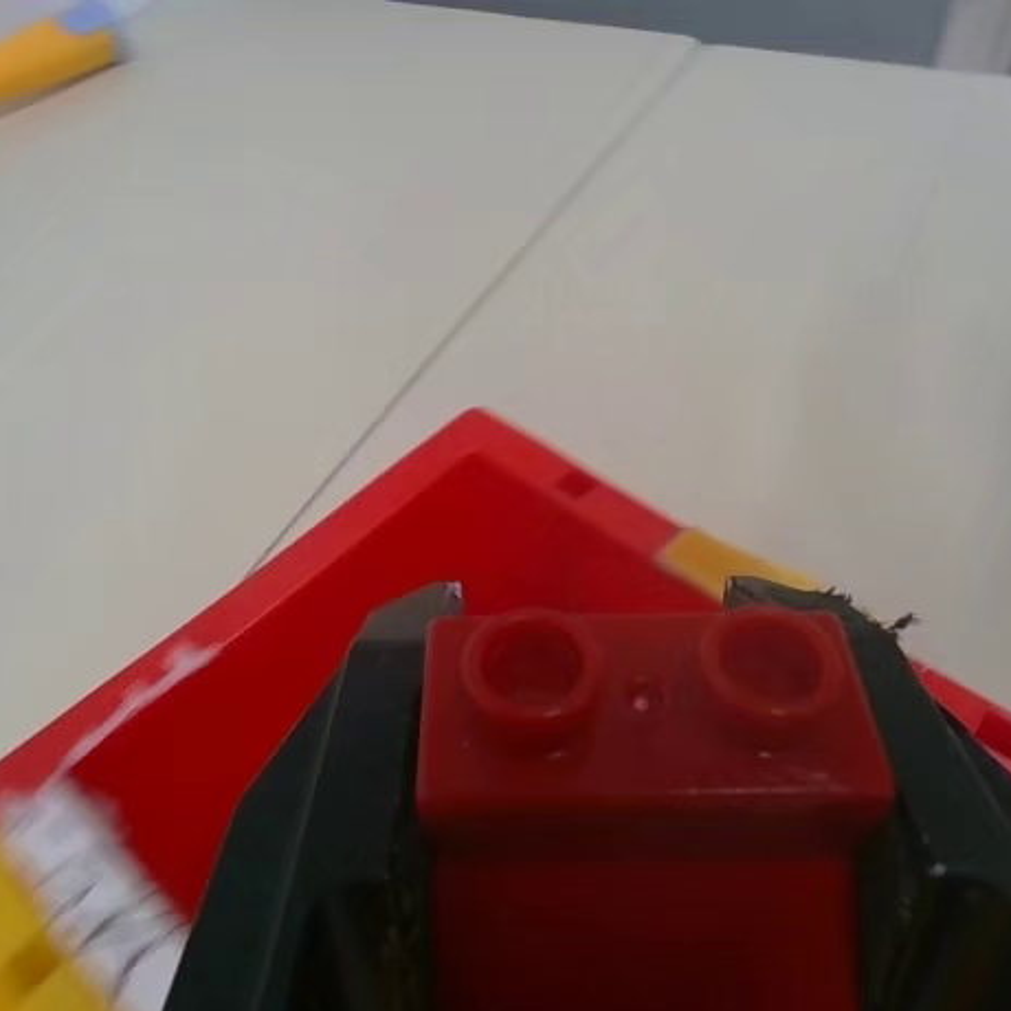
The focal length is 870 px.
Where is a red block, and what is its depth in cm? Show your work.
Pixel: (653, 792)
Endpoints: (427, 831), (869, 831)
Size in pixels = 869 − 427 = 442 px
True size ≈ 3.2 cm
Distance = focal length × true size / size in pixels = 870 × 3.2 / 442 = 6.3 cm
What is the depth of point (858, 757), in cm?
6.3
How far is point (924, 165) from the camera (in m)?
0.40
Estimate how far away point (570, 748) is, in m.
0.06
